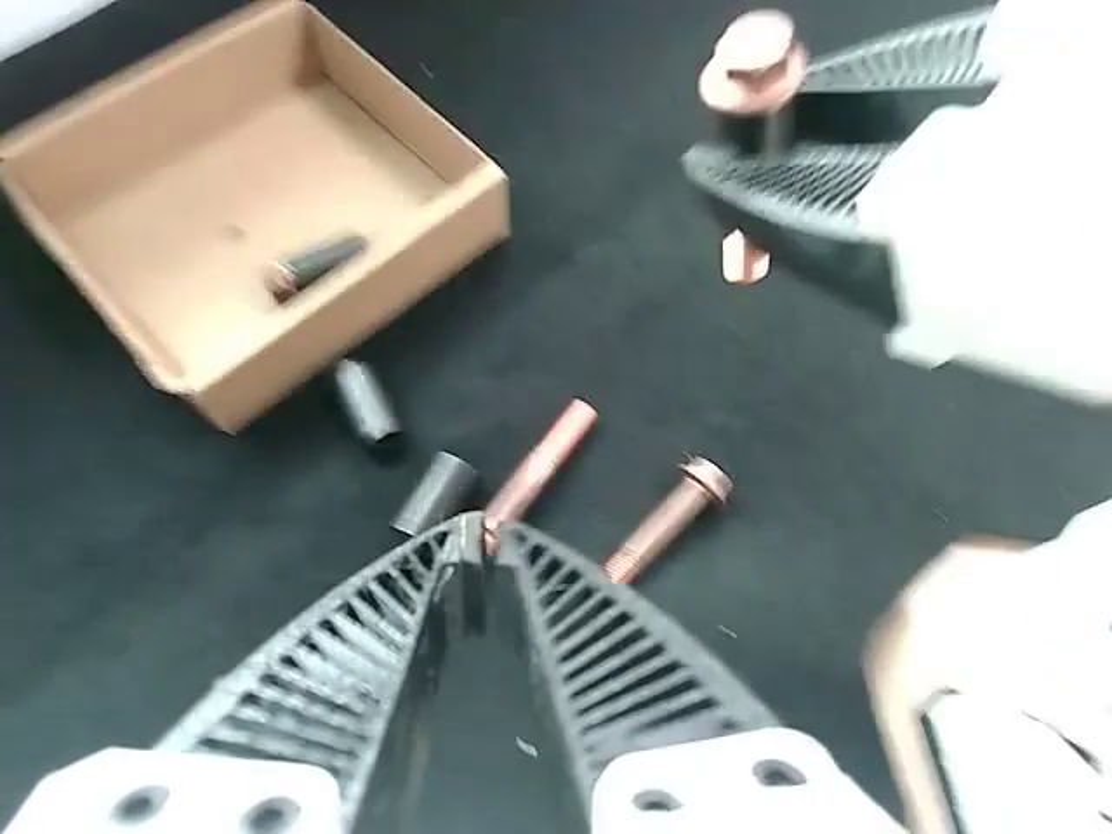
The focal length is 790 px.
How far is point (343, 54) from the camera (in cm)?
37.4
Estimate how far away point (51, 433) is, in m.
0.310
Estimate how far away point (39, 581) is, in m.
0.281
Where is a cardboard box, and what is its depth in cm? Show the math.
Pixel: (261, 139)
Endpoints: (94, 303), (400, 82)
Apparent size = sqrt((400 - 94)^2 + (303 - 82)^2) = 377 px
Actual size: about 16.3 cm
Distance = focal length * actual size / apparent size = 790 * 16.3 / 377 = 34.2 cm
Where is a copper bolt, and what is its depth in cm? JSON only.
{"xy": [704, 485], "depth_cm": 30.9}
